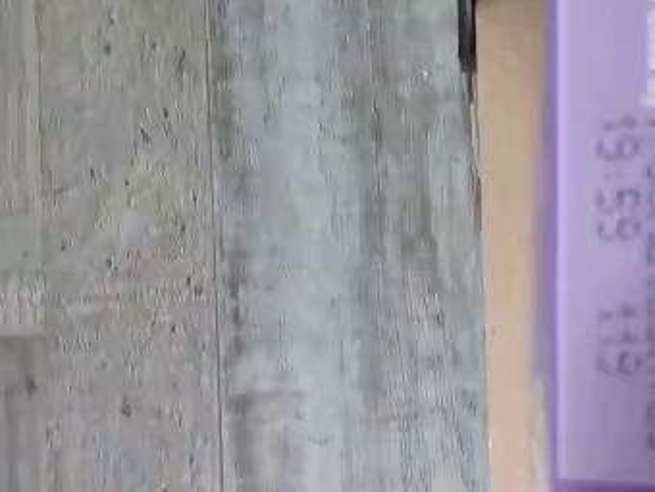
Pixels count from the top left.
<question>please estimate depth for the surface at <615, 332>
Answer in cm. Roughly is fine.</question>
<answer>Somewhere near 11 cm.</answer>
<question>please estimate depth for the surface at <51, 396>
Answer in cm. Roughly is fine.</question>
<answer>Looks like 40 cm.</answer>
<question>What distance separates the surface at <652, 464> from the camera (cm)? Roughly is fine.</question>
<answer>Maybe 10 cm.</answer>
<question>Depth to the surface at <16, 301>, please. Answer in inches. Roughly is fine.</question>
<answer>Approximately 16 in.</answer>
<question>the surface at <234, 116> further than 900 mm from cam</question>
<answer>no</answer>
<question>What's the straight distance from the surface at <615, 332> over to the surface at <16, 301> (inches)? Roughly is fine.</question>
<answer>13 in</answer>
